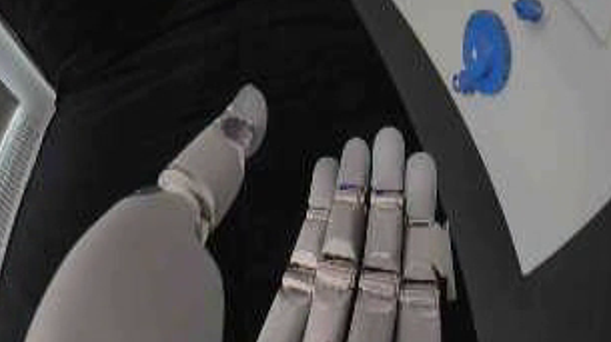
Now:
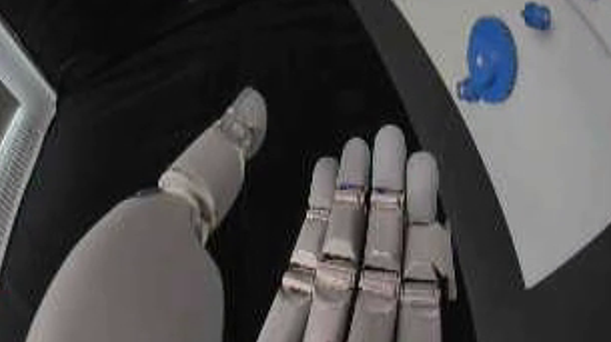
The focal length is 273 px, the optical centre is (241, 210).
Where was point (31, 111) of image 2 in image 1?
[30, 109]
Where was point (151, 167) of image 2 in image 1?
[151, 164]
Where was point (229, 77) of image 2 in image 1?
[228, 74]
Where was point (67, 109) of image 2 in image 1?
[66, 107]
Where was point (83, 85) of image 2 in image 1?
[82, 83]
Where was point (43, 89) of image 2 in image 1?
[42, 88]
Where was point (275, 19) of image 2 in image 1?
[274, 16]
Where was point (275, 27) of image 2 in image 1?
[274, 24]
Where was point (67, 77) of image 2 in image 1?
[66, 75]
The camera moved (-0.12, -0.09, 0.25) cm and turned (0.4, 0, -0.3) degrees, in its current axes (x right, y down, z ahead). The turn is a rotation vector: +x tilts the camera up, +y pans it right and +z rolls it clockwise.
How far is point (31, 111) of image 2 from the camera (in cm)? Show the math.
Match in image 1: (30, 109)
Lens distortion: too large to triangulate
Estimated depth ≈ 149.6 cm
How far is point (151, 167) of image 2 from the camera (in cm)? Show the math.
Match in image 1: (151, 164)
Lens distortion: too large to triangulate
Estimated depth ≈ 95.5 cm
